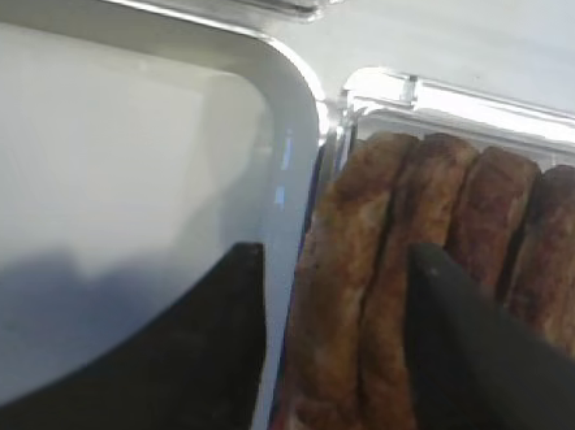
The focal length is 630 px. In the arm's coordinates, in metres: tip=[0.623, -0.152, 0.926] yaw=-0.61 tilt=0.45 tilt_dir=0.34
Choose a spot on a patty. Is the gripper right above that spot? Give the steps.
Patty: at (334, 268)
Where the gripper would land: (302, 263)
Offset right in the picture ≈ 0.007 m
Offset up in the picture ≈ -0.001 m
Picture right, in the arm's axes = (cos(yaw), sin(yaw)) = (cos(-0.61), sin(-0.61)) = (0.820, -0.573)
Picture up, in the arm's axes = (-sin(yaw), cos(yaw)) = (0.573, 0.820)
Move = offset right × picture right + offset up × picture up = 0.007 × (0.820, -0.573) + (-0.001) × (0.573, 0.820) = (0.005, -0.005) m
New position = tip + move = (0.623, -0.152) + (0.005, -0.005) = (0.628, -0.157) m
Distance to move = √(0.005² + (-0.005)²) = 0.007 m
Lined up (within 0.02 m)? 0.007 < 0.02, so yes
